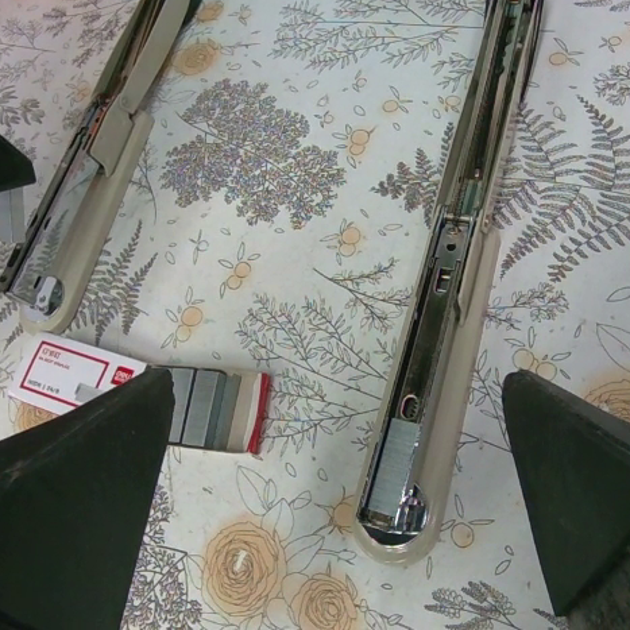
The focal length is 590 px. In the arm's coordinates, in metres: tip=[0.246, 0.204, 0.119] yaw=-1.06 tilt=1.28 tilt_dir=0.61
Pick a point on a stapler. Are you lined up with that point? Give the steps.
Stapler: pixel (46, 273)
Where the gripper would land, going straight down: (409, 440)
Offset right in the image ≈ -0.204 m
Offset up in the image ≈ 0.105 m
Image right, in the arm's axes = (cos(yaw), sin(yaw)) = (cos(-1.06), sin(-1.06)) = (0.489, -0.872)
Image up, in the arm's axes = (-sin(yaw), cos(yaw)) = (0.872, 0.489)
Move = offset right × image right + offset up × image up = -0.204 × (0.489, -0.872) + 0.105 × (0.872, 0.489) = (-0.008, 0.229) m
Goal = tip + move = (0.246, 0.204) + (-0.008, 0.229) = (0.238, 0.433) m
Length of the move = √((-0.008)² + 0.229²) = 0.229 m
Lined up (within 0.02 m)? 0.229 ≥ 0.02, so no
